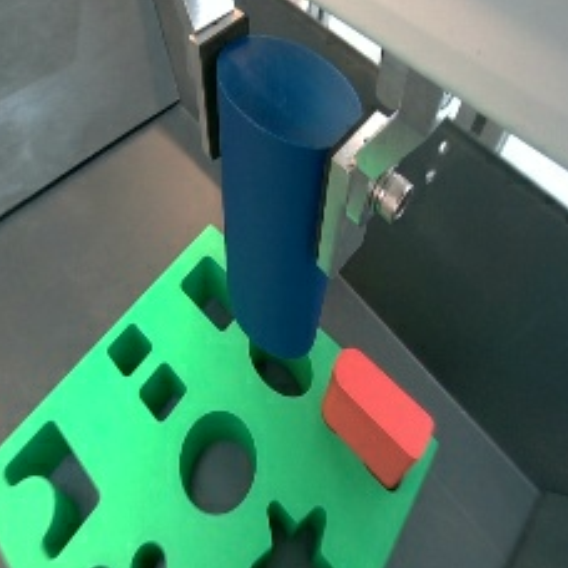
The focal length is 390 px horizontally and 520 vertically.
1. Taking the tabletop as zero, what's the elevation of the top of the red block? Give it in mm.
100 mm
